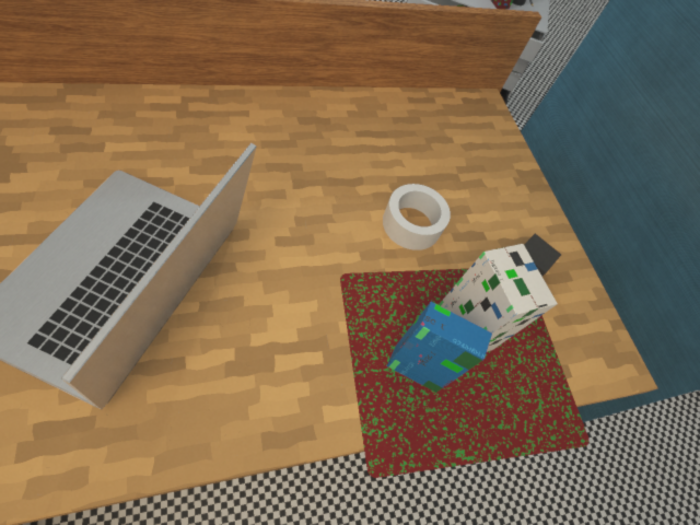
**Give the depth of the box at (501, 293) relative to the camera. Reply in plain English.**
It's 52 centimetres away.

**Figure out whether the laptop at (103, 273) or the spot at (677, 399) is nearer the camera. Reply in plain English.**
Going with the laptop at (103, 273).

**Assess if the spot at (362, 178) is at a larger distance from the camera than the spot at (235, 248).**
Yep.

**distance camera the spot at (323, 391)
Reply in plain English.**
Roughly 59 centimetres.

**Checking: how far is the spot at (112, 256) from my camera right now? Reply in plain English.**
Its depth is about 63 centimetres.

**Tell me the distance from the viewpoint to the spot at (142, 366). Reply in plain English.**
The spot at (142, 366) sits about 57 centimetres away.

**what depth is the spot at (552, 186) at
Reply in plain English.**
111 centimetres or so.

